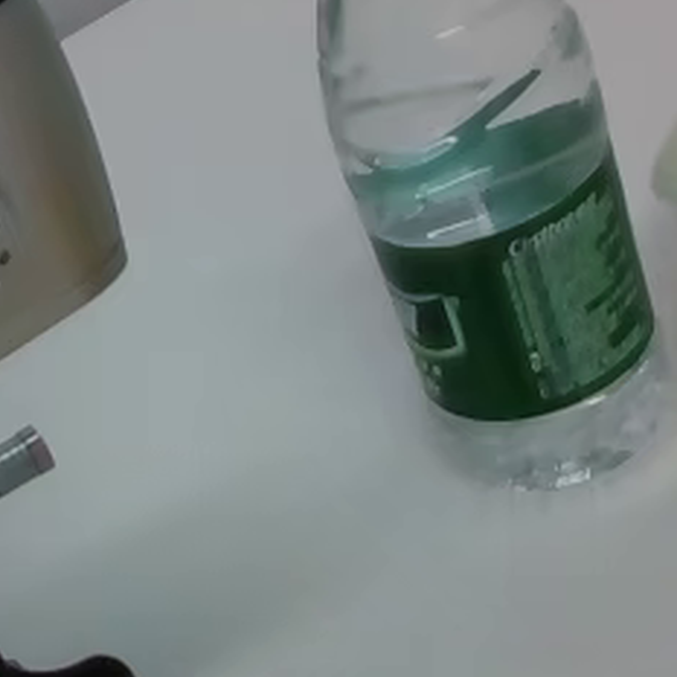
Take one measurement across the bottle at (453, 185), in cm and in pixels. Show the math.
True size ~ 5.8 cm
Endpoints: (357, 209), (611, 147)
Size in pixels = sqrt((611 - 357)**2 + (209 - 147)**2) = 261 px
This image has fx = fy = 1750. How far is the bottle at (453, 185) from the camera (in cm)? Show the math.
Depth = focal length * true size / size in pixels = 1750 * 5.8 / 261 = 38.9 cm
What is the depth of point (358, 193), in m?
0.413
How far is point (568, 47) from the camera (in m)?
0.389
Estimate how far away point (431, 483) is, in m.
0.475
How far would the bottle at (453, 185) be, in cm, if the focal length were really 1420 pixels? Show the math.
Depth = focal length * true size / size in pixels = 1420 * 5.8 / 261 = 31.6 cm
